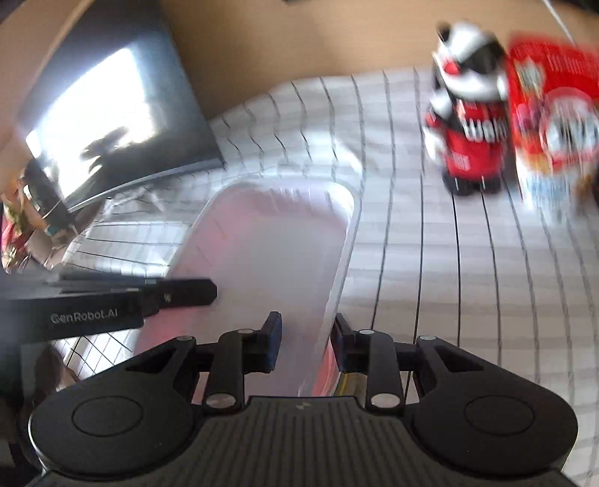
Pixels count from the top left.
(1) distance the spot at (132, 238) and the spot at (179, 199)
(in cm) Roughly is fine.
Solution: 14
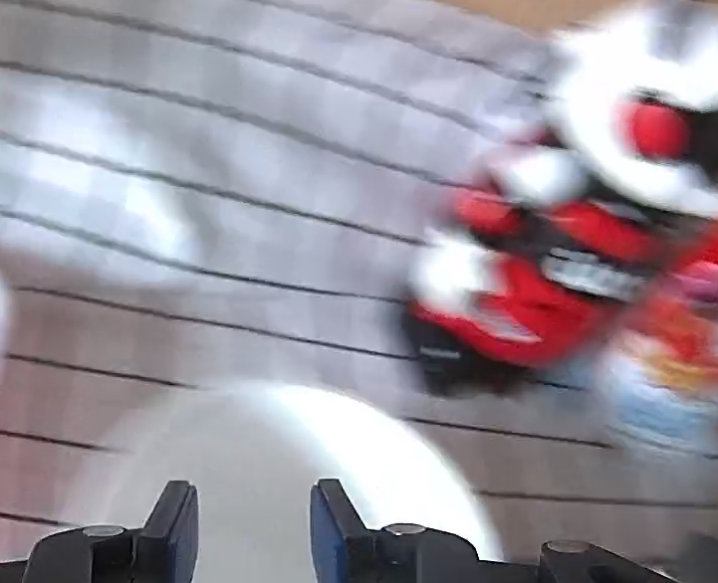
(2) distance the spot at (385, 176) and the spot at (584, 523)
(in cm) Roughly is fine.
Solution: 22
